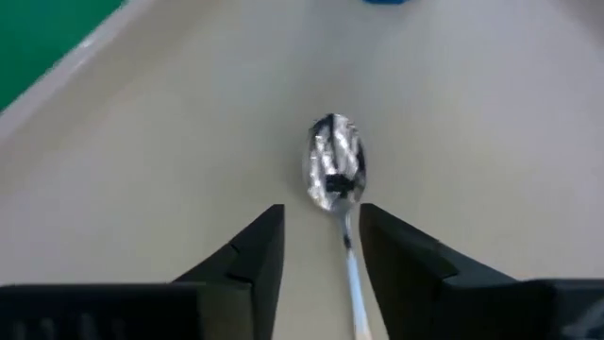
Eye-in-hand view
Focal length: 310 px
How far the fingers are from the spoon at (332,174)? No need to be exact. Don't use digits.
Two inches
